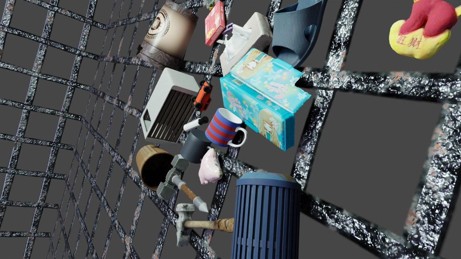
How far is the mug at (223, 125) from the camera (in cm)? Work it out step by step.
Edge pixels: (210, 121), (246, 140)
Actual span across the line of sight ≈ 10.5 cm
Span in the image = √((246 - 210)² + (140 - 121)²) = 41 px
Focal length ≈ 330 px
Depth = focal length × actual span / span in the image = 330 × 10.5 / 41 = 84.5 cm
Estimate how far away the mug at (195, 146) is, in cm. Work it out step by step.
Edge pixels: (203, 131), (187, 161)
Actual span across the line of sight ≈ 9.9 cm
Span in the image = √((203 - 187)² + (161 - 131)²) = 34 px
Depth = focal length × actual span / span in the image = 330 × 9.9 / 34 = 96.1 cm
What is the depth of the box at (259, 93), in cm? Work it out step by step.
Edge pixels: (220, 77), (294, 128)
Actual span across the line of sight ≈ 20.0 cm
Span in the image = √((294 - 220)² + (128 - 77)²) = 90 px
Depth = focal length × actual span / span in the image = 330 × 20.0 / 90 = 73.3 cm
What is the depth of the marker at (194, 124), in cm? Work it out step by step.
Edge pixels: (183, 129), (208, 118)
Actual span across the line of sight ≈ 8.6 cm
Span in the image = √((208 - 183)² + (129 - 118)²) = 27 px
Depth = focal length × actual span / span in the image = 330 × 8.6 / 27 = 105.1 cm
